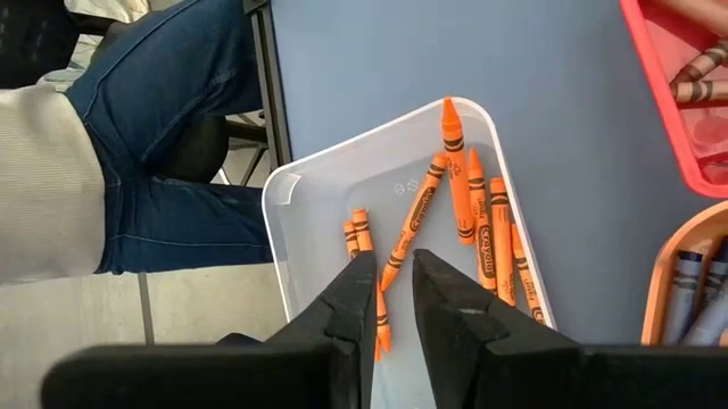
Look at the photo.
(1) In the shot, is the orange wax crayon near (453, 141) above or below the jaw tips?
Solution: Above
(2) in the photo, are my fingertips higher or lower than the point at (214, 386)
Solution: Higher
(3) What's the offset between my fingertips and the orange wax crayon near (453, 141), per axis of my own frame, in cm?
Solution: Right by 2.8 centimeters / up by 2.5 centimeters / forward by 6.2 centimeters
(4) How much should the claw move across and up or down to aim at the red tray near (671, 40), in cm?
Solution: Right by 12.9 centimeters / up by 6.6 centimeters
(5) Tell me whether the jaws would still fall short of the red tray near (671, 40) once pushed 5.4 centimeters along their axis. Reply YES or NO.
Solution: YES
